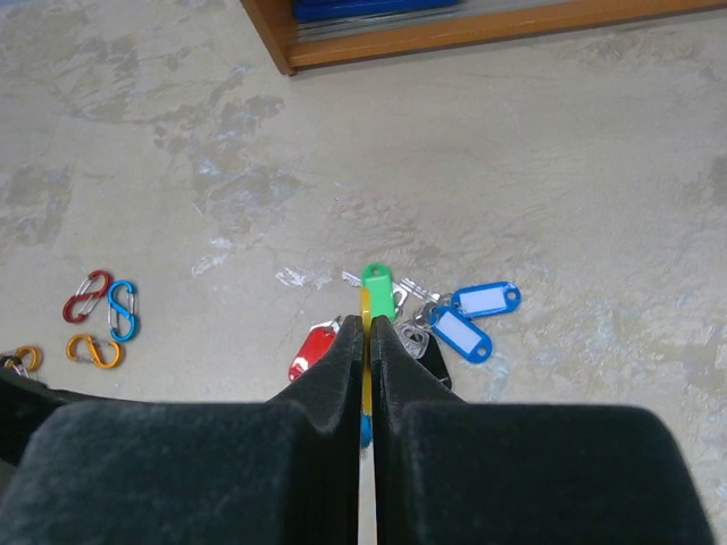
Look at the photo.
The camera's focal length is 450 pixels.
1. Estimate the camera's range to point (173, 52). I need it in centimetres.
Approximately 43.3cm.
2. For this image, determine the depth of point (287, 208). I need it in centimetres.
Approximately 36.4cm.
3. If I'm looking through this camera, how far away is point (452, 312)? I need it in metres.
Approximately 0.312m.
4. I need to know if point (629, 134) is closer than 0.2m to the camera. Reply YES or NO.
NO.
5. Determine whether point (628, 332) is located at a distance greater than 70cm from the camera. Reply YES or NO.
NO.
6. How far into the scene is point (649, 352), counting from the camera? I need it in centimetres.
Approximately 28.8cm.
